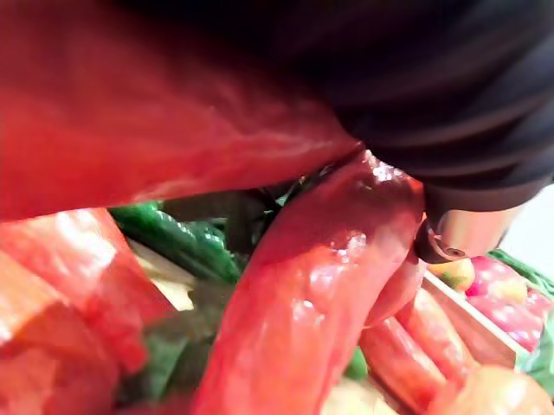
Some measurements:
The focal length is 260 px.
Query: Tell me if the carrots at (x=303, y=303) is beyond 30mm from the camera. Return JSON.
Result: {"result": true}
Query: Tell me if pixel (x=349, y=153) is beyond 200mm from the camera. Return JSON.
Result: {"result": false}
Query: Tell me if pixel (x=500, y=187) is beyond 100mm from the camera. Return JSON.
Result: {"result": false}
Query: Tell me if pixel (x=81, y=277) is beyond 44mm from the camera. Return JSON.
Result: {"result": true}
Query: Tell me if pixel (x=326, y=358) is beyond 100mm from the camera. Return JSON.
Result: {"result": false}
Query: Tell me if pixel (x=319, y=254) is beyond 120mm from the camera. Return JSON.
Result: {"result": false}
